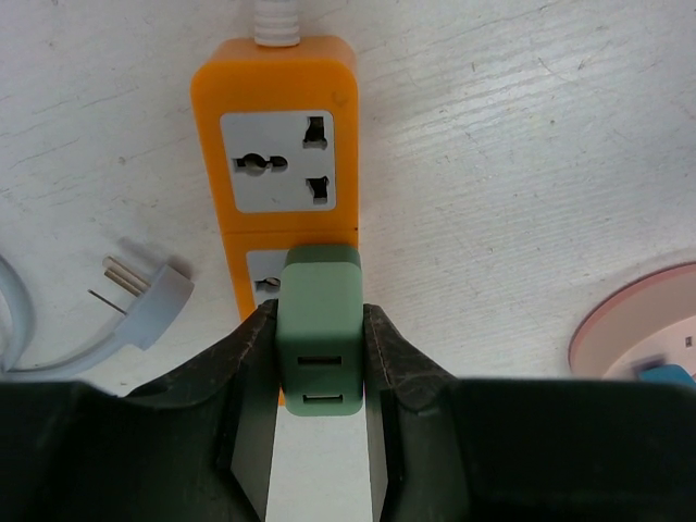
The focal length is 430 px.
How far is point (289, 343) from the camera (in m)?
0.114
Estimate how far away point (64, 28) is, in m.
0.139
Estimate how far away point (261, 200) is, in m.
0.142
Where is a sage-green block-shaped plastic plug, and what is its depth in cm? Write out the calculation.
Location: (320, 301)
Endpoints: (319, 246), (319, 414)
Apparent span = 414 - 246 = 168 px
Actual span: about 5.7 cm
Depth = focal length * actual span / apparent span = 430 * 5.7 / 168 = 14.6 cm
